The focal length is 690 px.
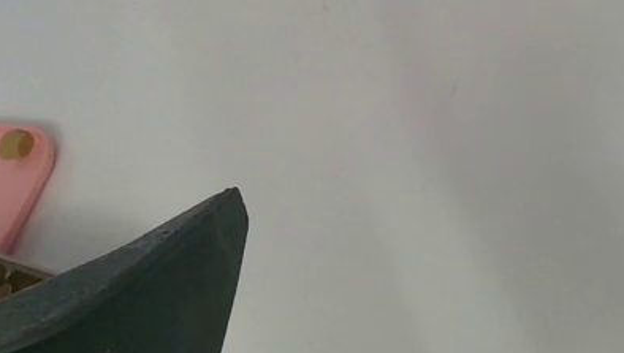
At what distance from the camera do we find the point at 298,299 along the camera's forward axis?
1.434 feet

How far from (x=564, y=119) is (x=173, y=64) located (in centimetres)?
32.3

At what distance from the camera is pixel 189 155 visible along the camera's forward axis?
0.529 metres

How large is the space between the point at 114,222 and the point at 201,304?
0.423 m

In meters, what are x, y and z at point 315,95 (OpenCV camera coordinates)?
(0.004, -0.059, 0.499)

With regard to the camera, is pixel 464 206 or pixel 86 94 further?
pixel 86 94

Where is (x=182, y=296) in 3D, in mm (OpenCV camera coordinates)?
(-20, 19, 119)

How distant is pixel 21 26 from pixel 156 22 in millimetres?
161

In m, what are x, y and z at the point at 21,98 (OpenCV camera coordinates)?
(-0.247, -0.069, 0.645)

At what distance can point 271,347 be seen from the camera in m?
0.432

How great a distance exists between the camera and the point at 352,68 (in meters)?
0.495

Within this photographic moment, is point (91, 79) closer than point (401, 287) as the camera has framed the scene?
No

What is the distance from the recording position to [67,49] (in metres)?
0.648

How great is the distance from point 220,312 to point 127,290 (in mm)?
42

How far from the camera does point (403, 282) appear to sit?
0.409m

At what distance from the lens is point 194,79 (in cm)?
56.2

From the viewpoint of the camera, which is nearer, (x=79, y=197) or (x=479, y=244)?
(x=479, y=244)

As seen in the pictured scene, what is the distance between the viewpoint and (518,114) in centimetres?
42.1

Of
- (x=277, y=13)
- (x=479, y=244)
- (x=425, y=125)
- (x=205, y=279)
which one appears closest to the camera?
(x=205, y=279)

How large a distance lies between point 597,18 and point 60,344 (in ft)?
1.378

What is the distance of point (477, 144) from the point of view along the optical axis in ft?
1.391

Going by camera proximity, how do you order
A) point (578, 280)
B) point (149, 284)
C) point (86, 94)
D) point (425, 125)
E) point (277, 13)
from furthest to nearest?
1. point (86, 94)
2. point (277, 13)
3. point (425, 125)
4. point (578, 280)
5. point (149, 284)

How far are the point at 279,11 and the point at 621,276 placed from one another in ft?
1.102
